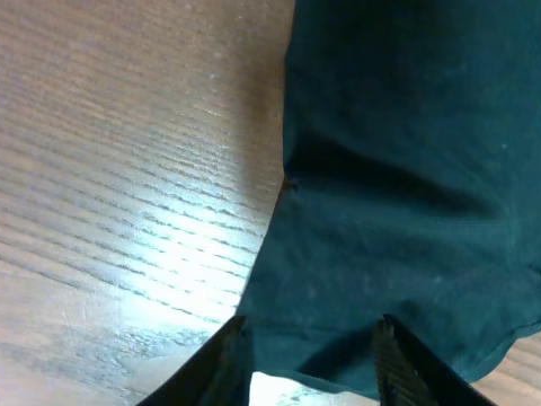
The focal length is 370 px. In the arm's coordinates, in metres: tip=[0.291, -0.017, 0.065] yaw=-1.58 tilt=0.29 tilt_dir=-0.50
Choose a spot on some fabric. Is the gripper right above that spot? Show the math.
Fabric: pixel (472, 219)
Going straight down, the gripper lands at: (288, 243)
Error right in the picture ≈ 0.090 m
Error up in the picture ≈ 0.010 m
Picture right, in the arm's axes = (cos(yaw), sin(yaw)) = (cos(-1.58), sin(-1.58)) = (-0.009, -1.000)
Picture up, in the arm's axes = (-sin(yaw), cos(yaw)) = (1.000, -0.009)
Move = error right × picture right + error up × picture up = 0.090 × (-0.009, -1.000) + 0.010 × (1.000, -0.009) = (0.009, -0.090) m
Target = tip + move = (0.291, -0.017) + (0.009, -0.090) = (0.300, -0.107) m
Distance to move = √(0.009² + (-0.090)²) = 0.090 m
Lined up (within 0.02 m)? 0.090 ≥ 0.02, so no
